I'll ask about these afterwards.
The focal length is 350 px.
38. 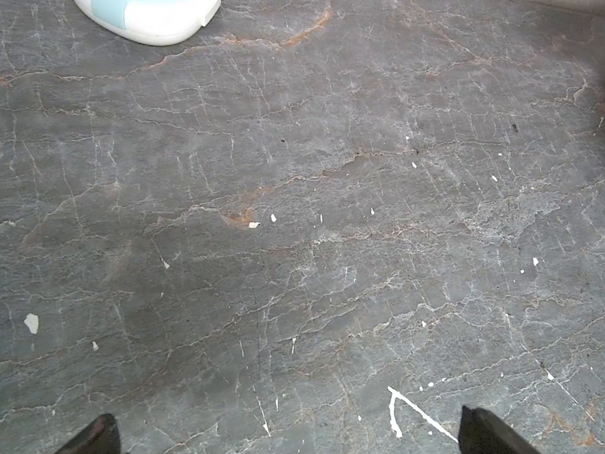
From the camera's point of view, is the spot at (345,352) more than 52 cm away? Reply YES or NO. NO
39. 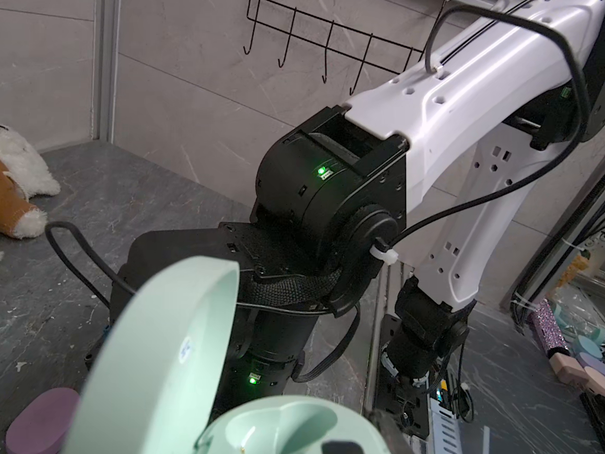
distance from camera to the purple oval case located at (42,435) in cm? 28.0
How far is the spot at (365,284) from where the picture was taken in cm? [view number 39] 20.5
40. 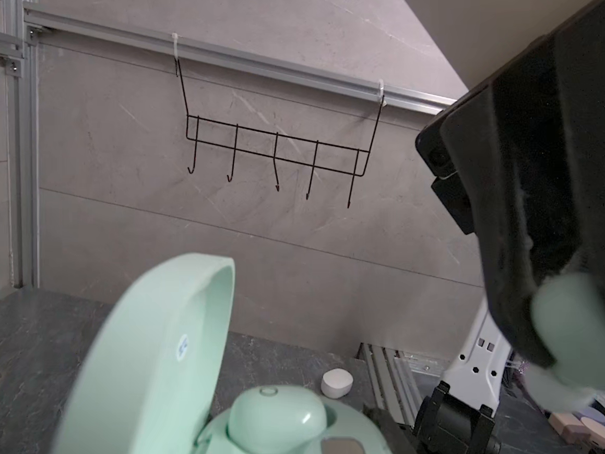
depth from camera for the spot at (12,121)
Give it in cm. 63.9
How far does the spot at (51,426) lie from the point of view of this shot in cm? 42.7
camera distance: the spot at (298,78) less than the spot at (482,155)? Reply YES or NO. NO
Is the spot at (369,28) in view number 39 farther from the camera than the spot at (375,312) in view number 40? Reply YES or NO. NO
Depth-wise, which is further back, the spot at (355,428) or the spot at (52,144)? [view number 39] spot at (52,144)
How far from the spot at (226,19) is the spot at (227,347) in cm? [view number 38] 24.7
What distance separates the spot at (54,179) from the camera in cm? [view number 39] 62.5
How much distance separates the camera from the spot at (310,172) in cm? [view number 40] 67.6
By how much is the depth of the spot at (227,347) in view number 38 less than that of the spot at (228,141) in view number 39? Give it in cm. 60.7
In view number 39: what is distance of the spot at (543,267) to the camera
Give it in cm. 70.1
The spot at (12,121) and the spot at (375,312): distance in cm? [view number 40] 78.1
